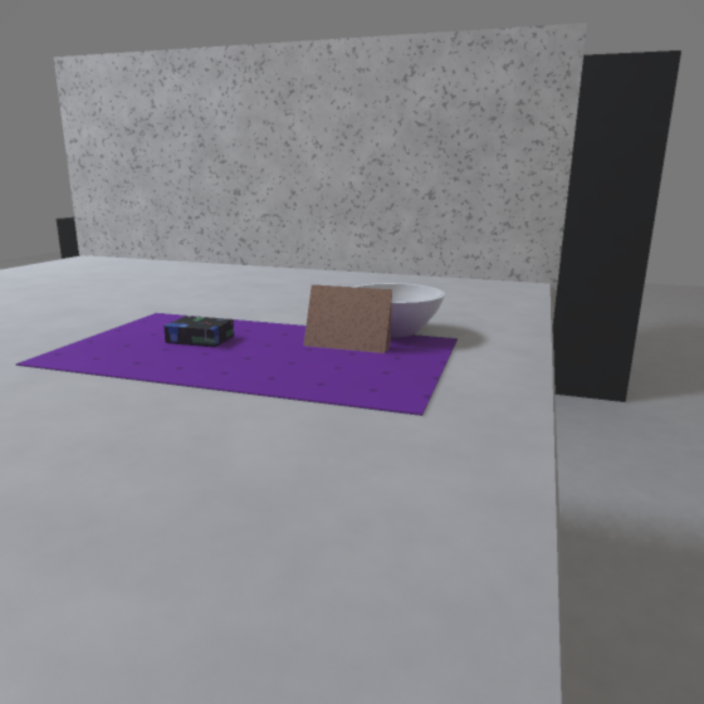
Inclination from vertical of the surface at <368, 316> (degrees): 24
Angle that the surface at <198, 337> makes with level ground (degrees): 90
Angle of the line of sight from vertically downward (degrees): 73
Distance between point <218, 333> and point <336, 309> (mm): 127
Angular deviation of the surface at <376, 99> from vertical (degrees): 0
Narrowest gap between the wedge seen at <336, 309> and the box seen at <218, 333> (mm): 86
